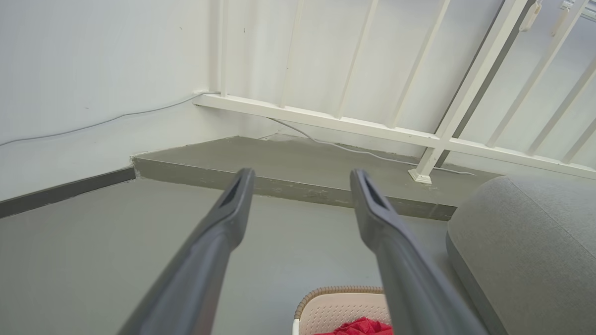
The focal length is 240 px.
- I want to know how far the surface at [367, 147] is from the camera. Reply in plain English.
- I'd estimate 107.5 centimetres.
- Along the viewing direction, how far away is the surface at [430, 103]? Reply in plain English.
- Close to 87.4 centimetres.
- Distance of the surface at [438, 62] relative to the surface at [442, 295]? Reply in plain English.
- Roughly 93.2 centimetres in a straight line.
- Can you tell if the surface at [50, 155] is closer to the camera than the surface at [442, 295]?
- No.
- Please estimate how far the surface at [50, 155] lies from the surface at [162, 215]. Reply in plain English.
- That's roughly 29.9 centimetres.
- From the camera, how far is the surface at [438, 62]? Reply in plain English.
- Somewhere near 79.5 centimetres.
